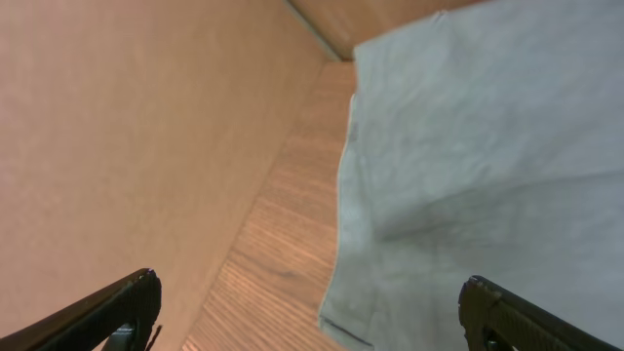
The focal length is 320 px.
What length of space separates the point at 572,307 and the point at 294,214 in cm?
24.3

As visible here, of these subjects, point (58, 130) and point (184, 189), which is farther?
point (184, 189)

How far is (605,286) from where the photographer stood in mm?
161

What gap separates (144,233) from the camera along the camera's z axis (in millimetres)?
310

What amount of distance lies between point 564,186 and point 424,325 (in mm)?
135

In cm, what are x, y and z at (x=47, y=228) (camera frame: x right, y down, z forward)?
(-21.7, 4.3, 25.5)

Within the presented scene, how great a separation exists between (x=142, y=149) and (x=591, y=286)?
33.7 cm

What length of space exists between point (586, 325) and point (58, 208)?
364mm

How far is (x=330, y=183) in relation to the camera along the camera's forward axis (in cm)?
33.8

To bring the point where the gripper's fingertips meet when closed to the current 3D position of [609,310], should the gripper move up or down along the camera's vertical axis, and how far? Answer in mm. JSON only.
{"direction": "down", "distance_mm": 34}

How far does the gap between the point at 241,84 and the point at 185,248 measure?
0.188 metres

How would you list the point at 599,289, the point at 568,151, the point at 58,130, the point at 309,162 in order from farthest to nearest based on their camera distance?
the point at 309,162 > the point at 58,130 > the point at 568,151 > the point at 599,289

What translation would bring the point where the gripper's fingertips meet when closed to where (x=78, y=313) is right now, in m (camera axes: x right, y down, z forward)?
(-0.048, -0.005, -0.030)

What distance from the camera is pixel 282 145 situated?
39.9 centimetres

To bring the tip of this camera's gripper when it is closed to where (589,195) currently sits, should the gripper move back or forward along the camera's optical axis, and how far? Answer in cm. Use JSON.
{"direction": "forward", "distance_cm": 7.8}

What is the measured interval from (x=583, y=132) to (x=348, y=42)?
0.251 metres

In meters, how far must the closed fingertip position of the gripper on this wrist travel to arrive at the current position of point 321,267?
0.218

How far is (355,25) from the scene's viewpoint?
328mm

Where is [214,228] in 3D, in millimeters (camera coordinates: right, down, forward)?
(-113, 60, 363)

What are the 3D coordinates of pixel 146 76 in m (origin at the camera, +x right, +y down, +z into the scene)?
(-0.146, -0.088, 0.276)

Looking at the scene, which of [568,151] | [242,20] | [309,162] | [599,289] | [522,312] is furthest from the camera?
[309,162]

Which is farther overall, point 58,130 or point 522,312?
point 58,130

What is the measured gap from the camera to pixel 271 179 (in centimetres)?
38.8

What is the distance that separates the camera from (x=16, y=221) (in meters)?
0.241

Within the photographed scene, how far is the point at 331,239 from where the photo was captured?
311 mm

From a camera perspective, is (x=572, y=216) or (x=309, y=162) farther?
(x=309, y=162)

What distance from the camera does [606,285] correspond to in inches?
6.32
